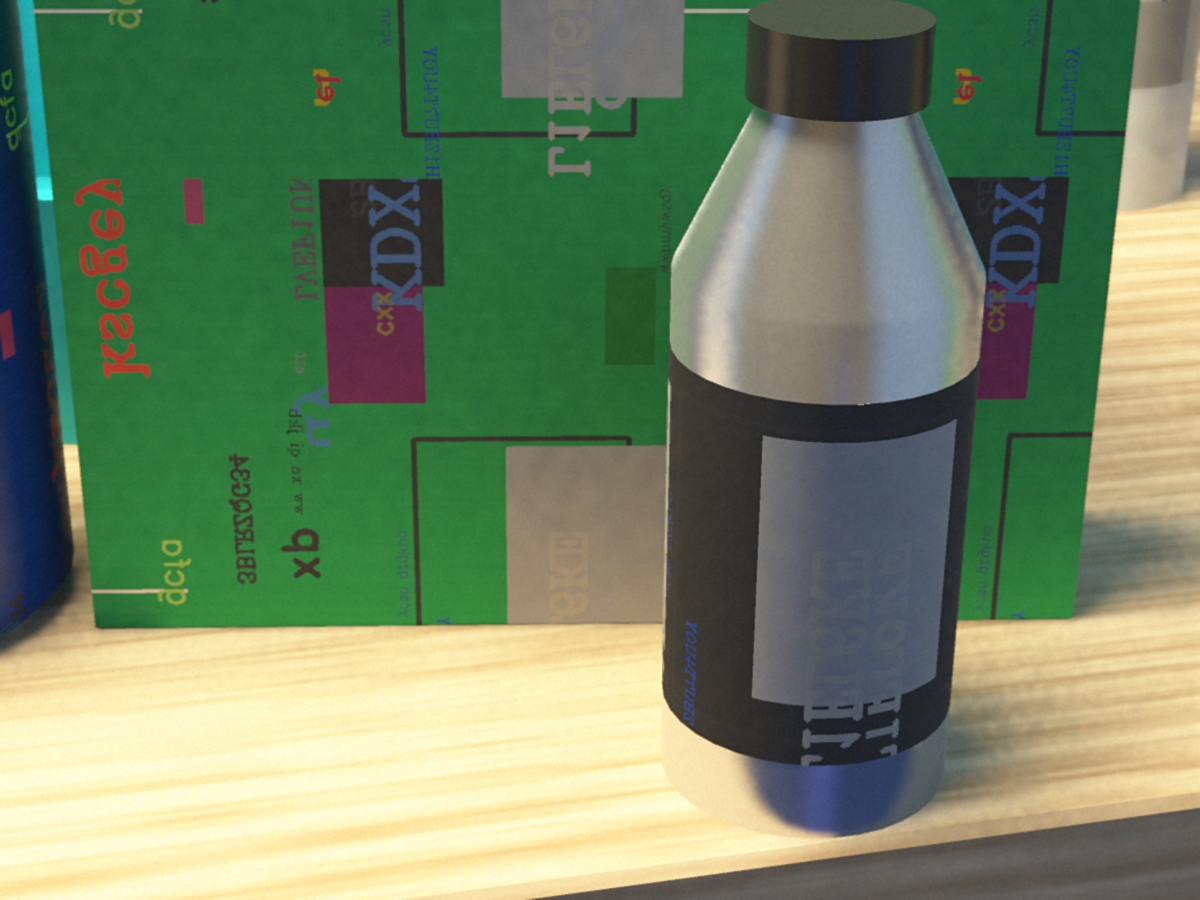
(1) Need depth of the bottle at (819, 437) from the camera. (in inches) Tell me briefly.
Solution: 13.9 inches from the camera.
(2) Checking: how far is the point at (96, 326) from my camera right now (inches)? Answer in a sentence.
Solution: The camera is 16.7 inches from the point at (96, 326).
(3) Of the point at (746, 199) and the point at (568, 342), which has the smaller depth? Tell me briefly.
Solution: The point at (746, 199).
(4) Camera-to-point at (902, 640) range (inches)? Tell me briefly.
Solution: Estimated at 14.7 inches.
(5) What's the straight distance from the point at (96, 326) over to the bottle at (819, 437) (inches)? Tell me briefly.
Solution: Just about 5.9 inches.
